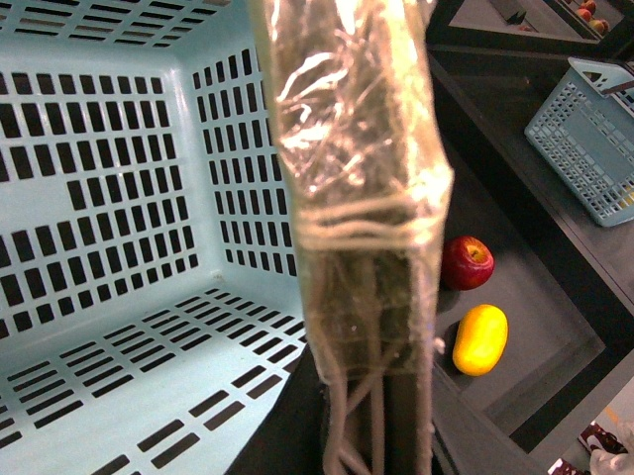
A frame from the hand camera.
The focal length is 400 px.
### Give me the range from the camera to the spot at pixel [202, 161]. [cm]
33.5 cm

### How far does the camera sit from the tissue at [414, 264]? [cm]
no tissue in view

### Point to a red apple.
[468, 262]

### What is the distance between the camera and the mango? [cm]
52.5 cm

